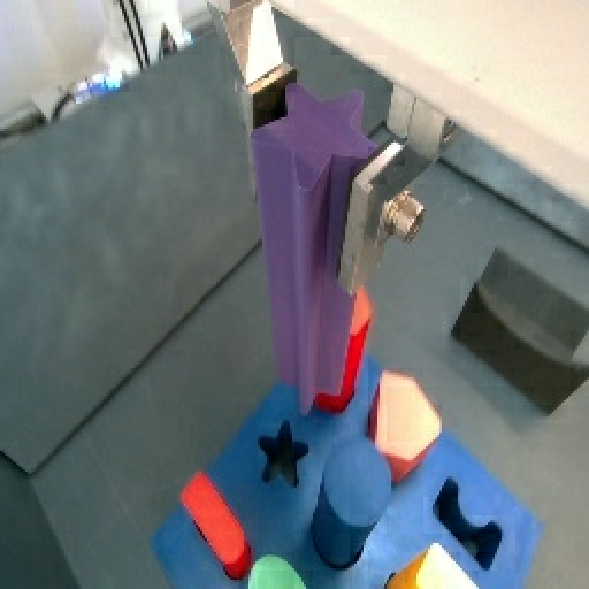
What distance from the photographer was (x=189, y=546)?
0.943 ft

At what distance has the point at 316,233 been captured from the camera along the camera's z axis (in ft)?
0.447

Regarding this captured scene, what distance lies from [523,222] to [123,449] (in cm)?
58.5

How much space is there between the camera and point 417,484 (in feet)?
1.017

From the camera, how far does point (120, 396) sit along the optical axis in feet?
1.312

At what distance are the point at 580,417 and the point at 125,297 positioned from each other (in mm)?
514

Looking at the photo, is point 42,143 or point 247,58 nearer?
point 247,58

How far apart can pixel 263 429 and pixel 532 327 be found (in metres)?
0.346

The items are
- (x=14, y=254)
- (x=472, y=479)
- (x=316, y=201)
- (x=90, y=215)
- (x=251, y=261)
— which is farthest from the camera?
(x=251, y=261)

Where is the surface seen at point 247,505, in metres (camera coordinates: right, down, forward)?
(-0.034, 0.131, 0.302)

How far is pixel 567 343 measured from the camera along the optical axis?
42.6 centimetres

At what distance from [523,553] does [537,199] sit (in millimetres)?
401

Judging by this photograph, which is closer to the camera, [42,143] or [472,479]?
[472,479]

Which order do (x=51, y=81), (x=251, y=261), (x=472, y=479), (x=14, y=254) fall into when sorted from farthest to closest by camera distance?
(x=51, y=81)
(x=251, y=261)
(x=14, y=254)
(x=472, y=479)

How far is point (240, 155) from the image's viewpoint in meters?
0.482

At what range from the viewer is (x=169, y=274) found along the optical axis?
43.1 cm

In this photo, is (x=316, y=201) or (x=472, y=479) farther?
(x=472, y=479)

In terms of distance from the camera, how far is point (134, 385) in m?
0.407

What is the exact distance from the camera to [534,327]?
0.439 meters

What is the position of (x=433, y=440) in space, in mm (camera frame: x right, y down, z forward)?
(113, 83, 278)

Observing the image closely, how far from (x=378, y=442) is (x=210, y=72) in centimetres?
38.7

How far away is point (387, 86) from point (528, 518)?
54.4 centimetres

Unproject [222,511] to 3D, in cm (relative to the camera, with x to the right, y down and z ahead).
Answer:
(-4.6, 11.2, 25.0)
